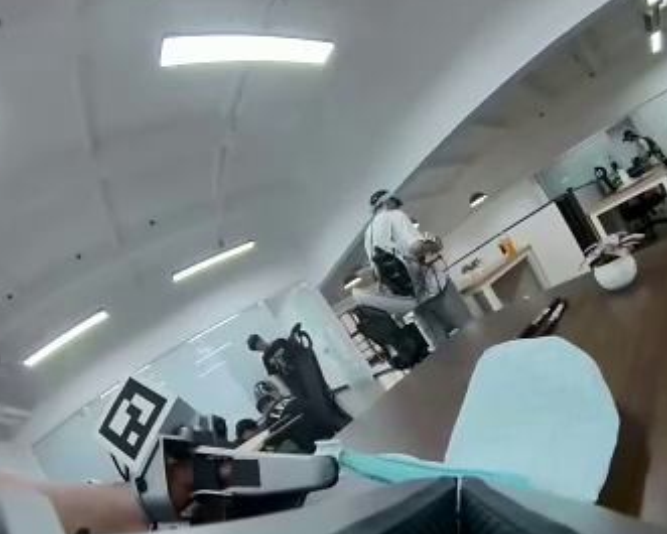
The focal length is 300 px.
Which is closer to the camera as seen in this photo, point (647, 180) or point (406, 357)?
point (647, 180)

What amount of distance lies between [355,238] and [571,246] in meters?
3.094

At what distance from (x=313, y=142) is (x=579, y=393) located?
15.895ft

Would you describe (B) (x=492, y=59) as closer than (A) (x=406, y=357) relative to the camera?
Yes

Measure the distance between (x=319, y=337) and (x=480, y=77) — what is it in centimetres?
500.6

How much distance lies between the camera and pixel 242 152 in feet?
13.520

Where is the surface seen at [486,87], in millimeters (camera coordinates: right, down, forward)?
(1225, -1708, 2428)

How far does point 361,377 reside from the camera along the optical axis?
19.394ft

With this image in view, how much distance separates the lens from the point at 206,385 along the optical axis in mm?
4957

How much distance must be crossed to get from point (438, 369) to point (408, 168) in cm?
326.2

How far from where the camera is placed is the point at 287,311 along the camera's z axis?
19.503 feet

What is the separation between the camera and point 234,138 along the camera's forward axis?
12.614 feet

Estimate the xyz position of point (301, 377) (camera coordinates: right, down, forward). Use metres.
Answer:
(-0.223, 0.663, 1.868)

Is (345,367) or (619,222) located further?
(345,367)

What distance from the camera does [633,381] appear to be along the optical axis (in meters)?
0.138

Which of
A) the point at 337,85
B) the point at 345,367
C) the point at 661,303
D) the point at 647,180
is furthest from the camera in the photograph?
the point at 345,367

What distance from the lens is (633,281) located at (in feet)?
0.928

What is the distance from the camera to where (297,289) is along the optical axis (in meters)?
6.121

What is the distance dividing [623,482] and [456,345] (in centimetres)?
58.0

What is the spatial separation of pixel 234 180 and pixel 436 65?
116.12 inches

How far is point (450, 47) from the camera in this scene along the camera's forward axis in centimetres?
258.9

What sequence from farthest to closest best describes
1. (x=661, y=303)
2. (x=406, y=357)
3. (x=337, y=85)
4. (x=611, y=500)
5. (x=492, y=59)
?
(x=337, y=85), (x=406, y=357), (x=492, y=59), (x=661, y=303), (x=611, y=500)

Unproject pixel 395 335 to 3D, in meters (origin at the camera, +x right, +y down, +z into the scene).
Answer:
(0.627, 0.710, 3.115)
